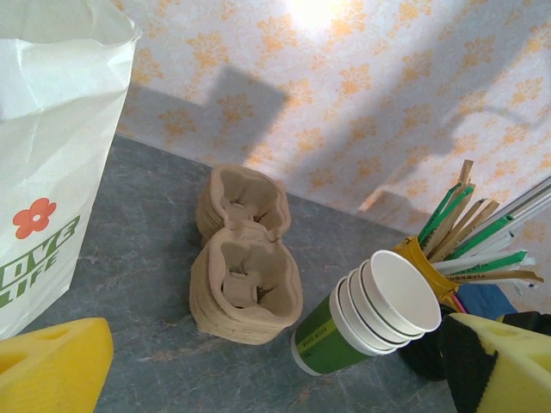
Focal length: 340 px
**Question:** I want to know how far the surface at [319, 181] is from the camera.
**Answer:** 66.4 cm

**Question:** I want to know how far the surface at [497, 243] is from the camera.
**Answer:** 50.1 cm

**Question:** I want to know how far the surface at [103, 361] is from the camera.
**Answer:** 9.0 cm

**Question:** I want to know how far the surface at [369, 107] is from the camera.
**Answer:** 55.8 cm

